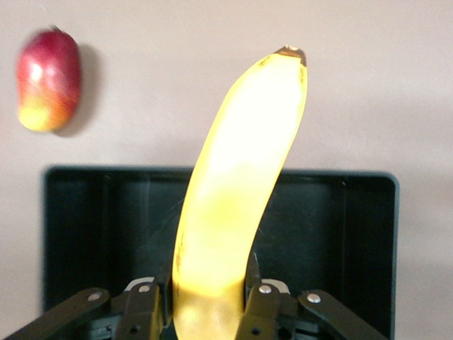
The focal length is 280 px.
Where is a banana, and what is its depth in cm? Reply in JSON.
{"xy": [255, 125], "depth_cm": 10.7}
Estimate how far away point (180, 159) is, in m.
0.347
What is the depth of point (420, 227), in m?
0.327
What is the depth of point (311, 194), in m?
0.333
